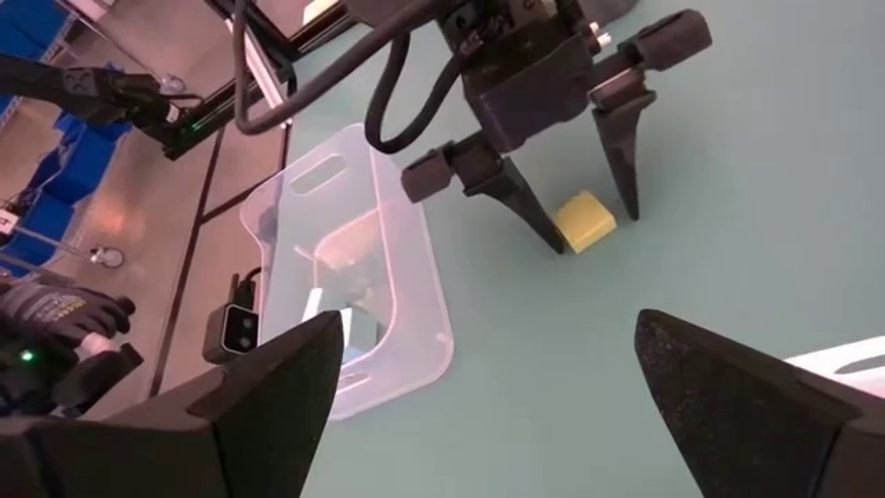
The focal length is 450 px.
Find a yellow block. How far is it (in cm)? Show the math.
Pixel: (585, 220)
Endpoints: (570, 199), (598, 240)
Size in the image = sqrt((598 - 570)^2 + (240 - 199)^2) = 50 px
True size ≈ 3.3 cm
Depth = focal length * true size / size in the image = 450 * 3.3 / 50 = 29.7 cm
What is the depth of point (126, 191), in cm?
273.3
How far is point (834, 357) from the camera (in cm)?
20.0
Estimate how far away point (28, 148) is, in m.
2.357
